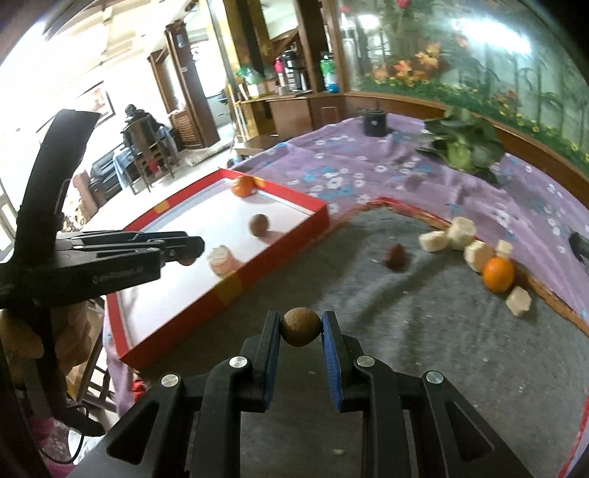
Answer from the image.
Query: Is it the case that the spot at pixel (259, 107) is closer to the camera than the spot at pixel (299, 129)? (Y/N)
Result: N.
Query: Is the spot at pixel (214, 84) or is the grey mat at (423, 331) the farther one from the camera?
Result: The spot at pixel (214, 84).
Query: Depth-wise, which is further back, the spot at pixel (184, 294) or the spot at pixel (291, 192)?
Result: The spot at pixel (291, 192).
Query: How far apart, point to point, are the spot at pixel (291, 192) and the grey mat at (423, 331)?
Result: Around 218 millimeters.
Query: I'd like the distance from the camera to the spot at pixel (435, 433).
Result: Around 41 millimeters.
Query: Find the distance between the spot at pixel (155, 142) and the camera.
Result: Around 2288 millimeters.
Query: dist the spot at pixel (184, 294) to the spot at pixel (155, 142)?
Result: Around 3177 millimeters.
